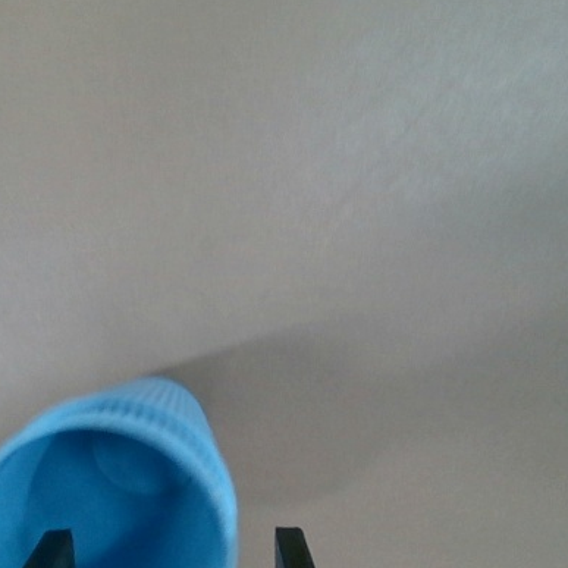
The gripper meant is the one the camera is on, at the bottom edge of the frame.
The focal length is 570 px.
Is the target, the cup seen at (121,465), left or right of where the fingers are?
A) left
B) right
A
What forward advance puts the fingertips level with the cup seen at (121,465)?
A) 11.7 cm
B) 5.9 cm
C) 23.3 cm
A
